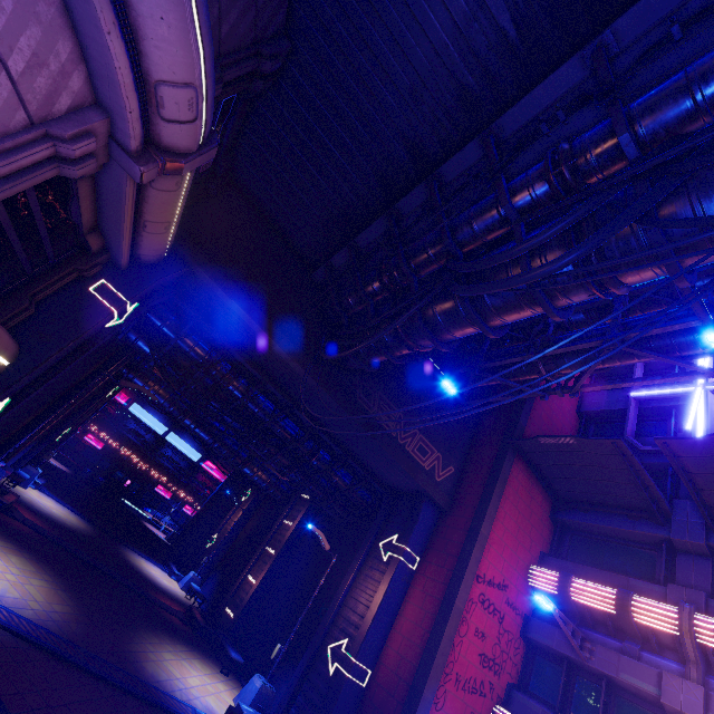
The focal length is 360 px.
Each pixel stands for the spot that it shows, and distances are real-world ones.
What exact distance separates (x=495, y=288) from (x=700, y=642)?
12.2 meters

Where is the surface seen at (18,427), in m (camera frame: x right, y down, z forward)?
(-13.54, 2.83, 14.28)

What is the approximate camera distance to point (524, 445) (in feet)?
47.4

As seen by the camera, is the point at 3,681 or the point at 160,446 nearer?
the point at 3,681

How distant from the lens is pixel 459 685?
36.8 feet

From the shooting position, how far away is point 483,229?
7.64 meters

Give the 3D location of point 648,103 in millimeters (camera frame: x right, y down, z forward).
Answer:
(4249, -3696, 5199)

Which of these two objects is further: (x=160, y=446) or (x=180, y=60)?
(x=160, y=446)

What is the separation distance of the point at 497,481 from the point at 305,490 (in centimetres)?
829

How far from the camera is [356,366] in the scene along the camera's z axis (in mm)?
13062

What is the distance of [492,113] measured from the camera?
720 centimetres

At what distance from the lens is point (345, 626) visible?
1316 cm

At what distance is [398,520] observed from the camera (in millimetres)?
15281

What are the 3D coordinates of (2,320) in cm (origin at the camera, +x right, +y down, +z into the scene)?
(-812, -83, 818)

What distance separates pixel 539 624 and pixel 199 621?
49.2 ft

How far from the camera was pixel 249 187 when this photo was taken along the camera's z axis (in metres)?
12.3

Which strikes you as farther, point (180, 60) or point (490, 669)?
point (490, 669)

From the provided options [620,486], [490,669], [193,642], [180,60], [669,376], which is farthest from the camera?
[193,642]

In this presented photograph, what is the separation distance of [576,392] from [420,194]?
9.05m

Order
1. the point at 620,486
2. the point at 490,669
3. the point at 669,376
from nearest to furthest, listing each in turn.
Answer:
the point at 669,376
the point at 490,669
the point at 620,486

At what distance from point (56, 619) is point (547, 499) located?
17.8 m

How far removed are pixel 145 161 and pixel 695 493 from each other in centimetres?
1688

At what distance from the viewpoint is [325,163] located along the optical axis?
10062 millimetres
